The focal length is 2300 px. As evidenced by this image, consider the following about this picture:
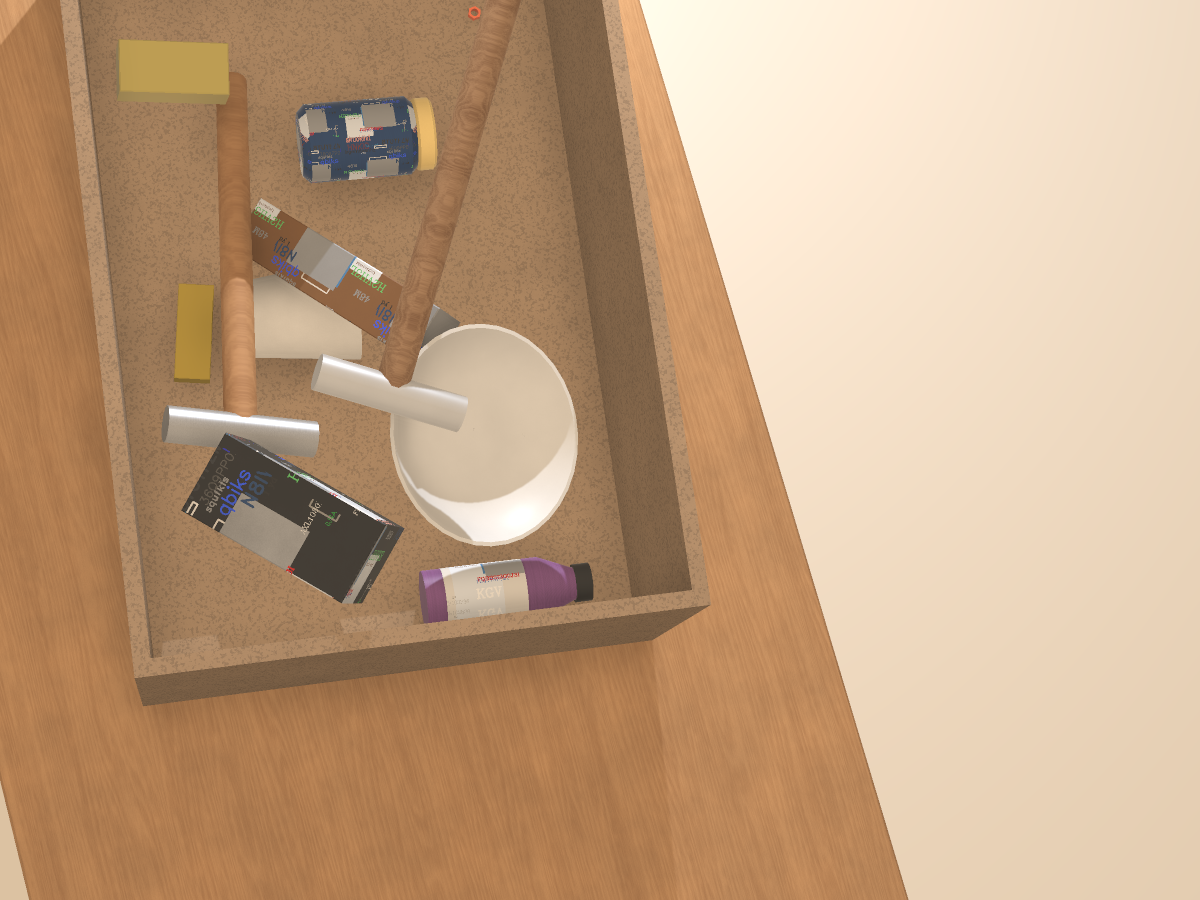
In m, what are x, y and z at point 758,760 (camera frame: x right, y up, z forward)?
(0.126, -0.247, 1.824)

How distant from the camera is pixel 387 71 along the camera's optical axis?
188.1 cm

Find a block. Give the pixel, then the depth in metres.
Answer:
[194, 333], 1.797 metres

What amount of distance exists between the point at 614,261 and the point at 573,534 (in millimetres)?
228

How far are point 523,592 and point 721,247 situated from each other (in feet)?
2.92

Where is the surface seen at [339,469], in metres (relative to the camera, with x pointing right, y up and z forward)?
(-0.205, -0.015, 1.811)

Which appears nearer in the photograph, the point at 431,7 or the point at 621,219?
the point at 621,219

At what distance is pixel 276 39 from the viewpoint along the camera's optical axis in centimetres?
187.1

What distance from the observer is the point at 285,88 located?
6.115 feet

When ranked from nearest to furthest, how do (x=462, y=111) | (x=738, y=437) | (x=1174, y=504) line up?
(x=462, y=111) < (x=738, y=437) < (x=1174, y=504)

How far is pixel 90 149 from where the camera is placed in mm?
1605

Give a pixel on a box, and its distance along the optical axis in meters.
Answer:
(292, 519), 1.576 meters

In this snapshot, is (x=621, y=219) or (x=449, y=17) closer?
(x=621, y=219)

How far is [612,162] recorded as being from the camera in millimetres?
1719

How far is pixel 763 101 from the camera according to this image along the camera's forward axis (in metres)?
2.61

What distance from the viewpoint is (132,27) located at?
1.85 m

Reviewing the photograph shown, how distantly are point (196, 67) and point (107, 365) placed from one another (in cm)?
31.0

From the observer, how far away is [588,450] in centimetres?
184.7

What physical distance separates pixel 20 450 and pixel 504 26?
502 mm
